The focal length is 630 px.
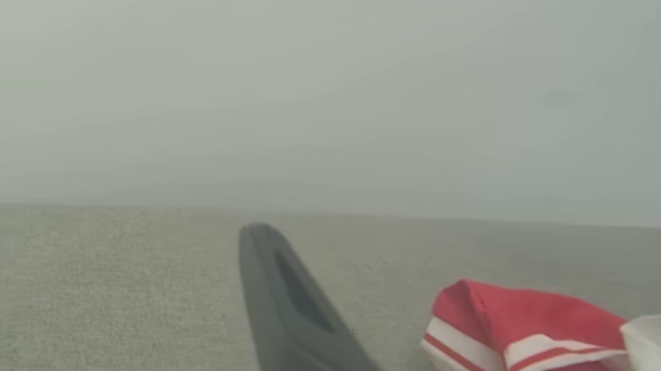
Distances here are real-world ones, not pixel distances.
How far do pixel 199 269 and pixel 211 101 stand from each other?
0.275 m

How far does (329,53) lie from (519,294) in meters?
0.385

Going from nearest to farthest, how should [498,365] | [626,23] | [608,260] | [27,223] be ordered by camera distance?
[498,365]
[27,223]
[608,260]
[626,23]

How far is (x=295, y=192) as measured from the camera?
708 millimetres

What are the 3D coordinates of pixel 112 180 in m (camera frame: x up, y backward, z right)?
(0.006, -0.620, -0.220)

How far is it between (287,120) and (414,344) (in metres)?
0.344

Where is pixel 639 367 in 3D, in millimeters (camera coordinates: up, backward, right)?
(-67, -268, 110)

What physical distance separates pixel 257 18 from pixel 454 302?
0.373 metres

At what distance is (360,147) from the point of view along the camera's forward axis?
28.08 inches

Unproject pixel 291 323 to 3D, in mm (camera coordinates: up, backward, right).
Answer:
(-18, -85, -5)

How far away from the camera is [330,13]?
2.078 ft

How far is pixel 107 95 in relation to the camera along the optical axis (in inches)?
22.84

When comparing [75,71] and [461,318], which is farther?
[75,71]

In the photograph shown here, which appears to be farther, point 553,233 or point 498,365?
point 553,233

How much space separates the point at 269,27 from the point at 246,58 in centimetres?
3.6

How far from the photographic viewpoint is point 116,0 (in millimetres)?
547

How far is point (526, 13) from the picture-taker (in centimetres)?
71.7

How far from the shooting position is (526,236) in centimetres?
56.4

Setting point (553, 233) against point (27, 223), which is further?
point (553, 233)

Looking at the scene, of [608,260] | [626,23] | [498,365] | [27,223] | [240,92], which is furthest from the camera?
[626,23]

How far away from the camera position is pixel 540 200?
0.841m

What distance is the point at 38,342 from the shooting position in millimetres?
288

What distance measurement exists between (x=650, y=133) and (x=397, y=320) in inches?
22.86
